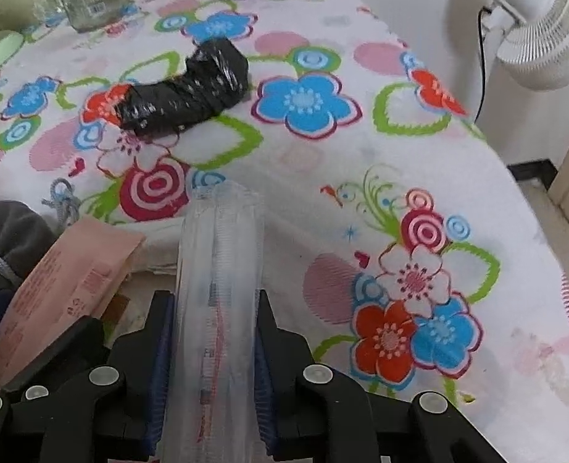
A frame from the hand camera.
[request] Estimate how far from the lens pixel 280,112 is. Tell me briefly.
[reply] Looking through the camera, pixel 280,112 is about 0.263 metres away.
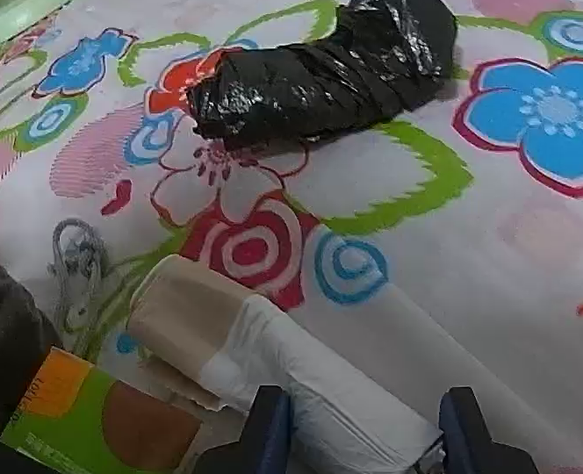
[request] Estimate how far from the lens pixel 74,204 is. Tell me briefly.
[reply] Looking through the camera, pixel 74,204 is about 0.218 metres away.
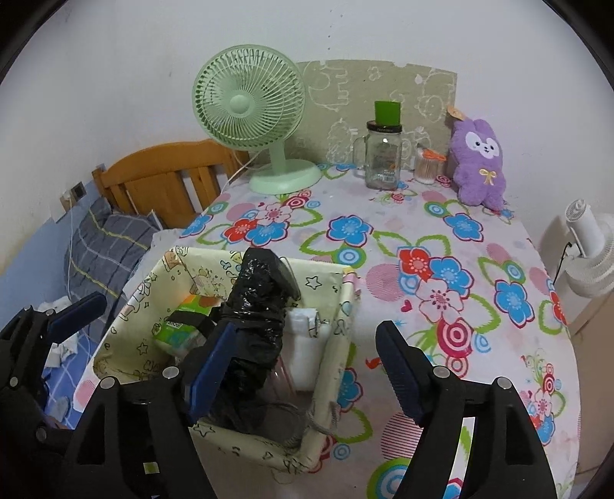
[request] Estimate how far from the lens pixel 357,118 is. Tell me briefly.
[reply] Looking through the camera, pixel 357,118 is about 0.482 metres away.
